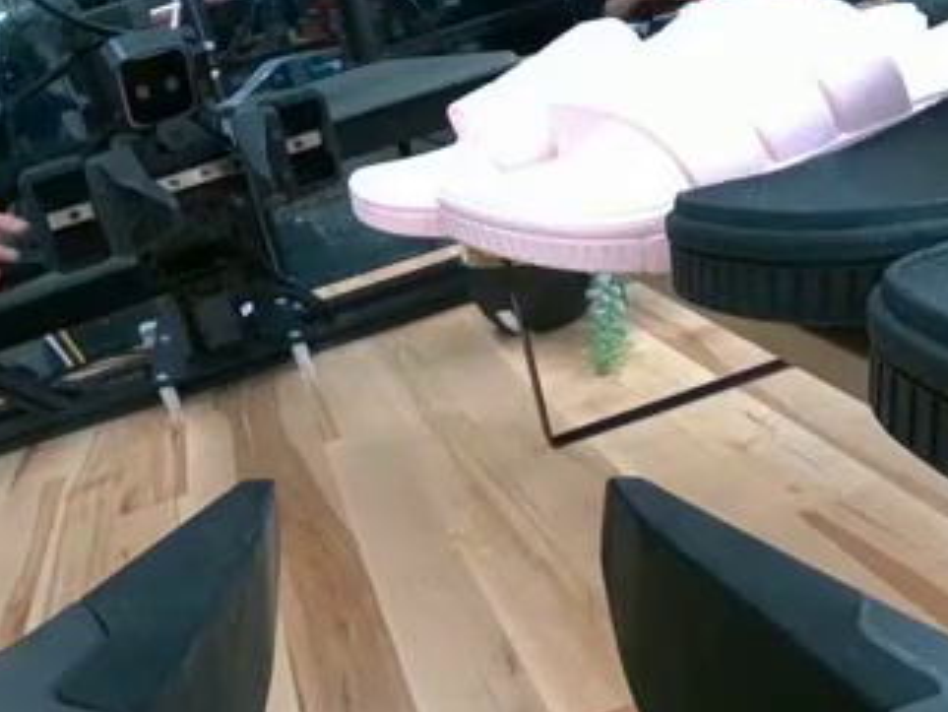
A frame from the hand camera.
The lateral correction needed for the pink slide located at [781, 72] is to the right.
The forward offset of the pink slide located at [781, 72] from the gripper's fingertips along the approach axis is 7.1 in.
